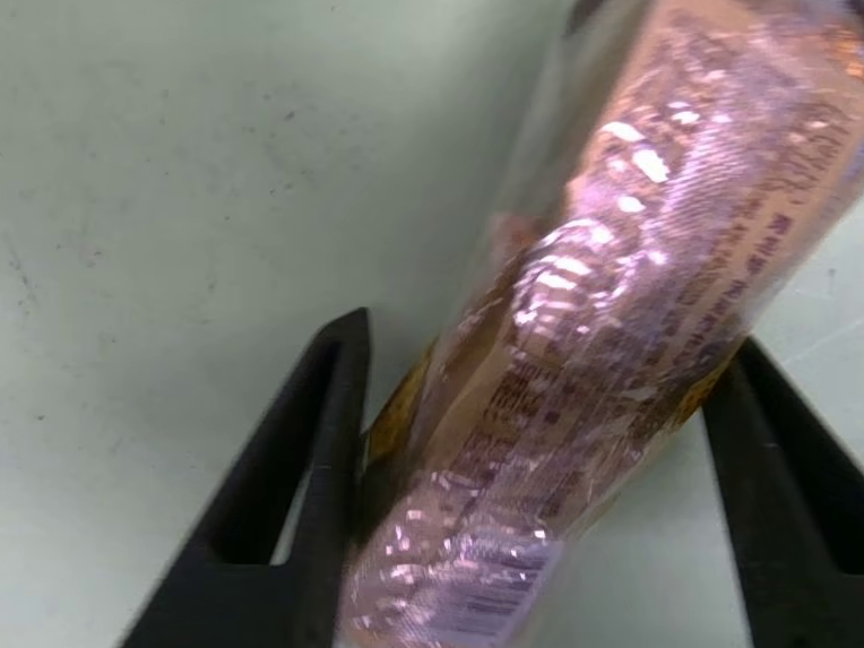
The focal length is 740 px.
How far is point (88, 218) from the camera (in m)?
0.127
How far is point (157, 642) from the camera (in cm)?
7.1
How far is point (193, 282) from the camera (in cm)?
13.0
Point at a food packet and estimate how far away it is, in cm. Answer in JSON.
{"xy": [742, 83], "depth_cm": 8.1}
